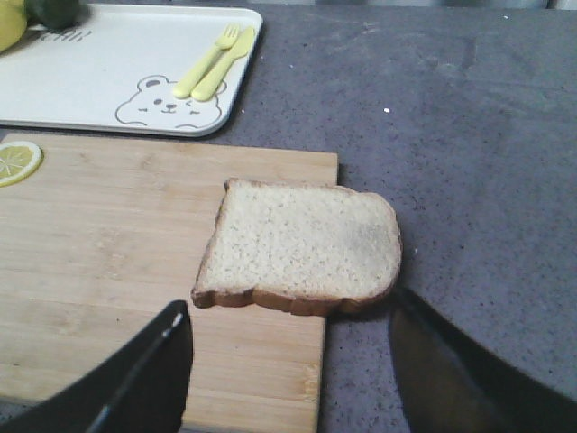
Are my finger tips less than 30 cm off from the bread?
yes
